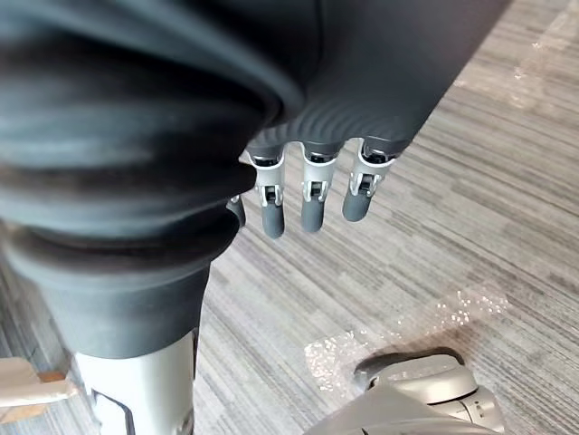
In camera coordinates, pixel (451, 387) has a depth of 0.387 m.
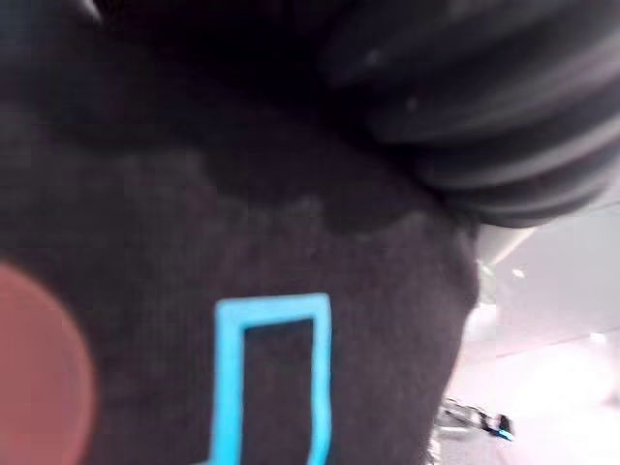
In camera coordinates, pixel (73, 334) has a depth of 0.084 m.
